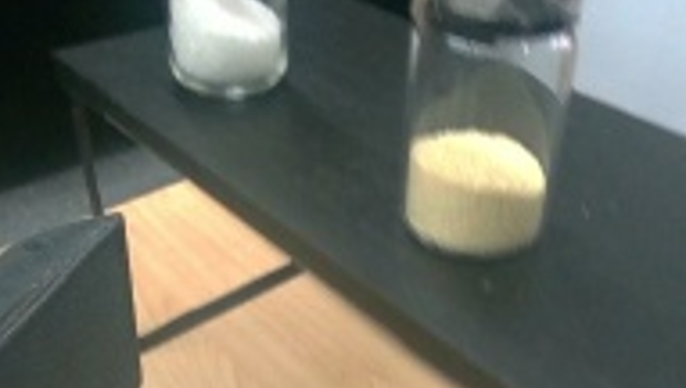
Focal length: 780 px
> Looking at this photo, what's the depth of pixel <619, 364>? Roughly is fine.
23 cm
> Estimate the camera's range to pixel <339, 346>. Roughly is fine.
59 cm
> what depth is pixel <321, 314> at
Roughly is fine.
62 cm
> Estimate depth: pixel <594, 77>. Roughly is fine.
178 cm
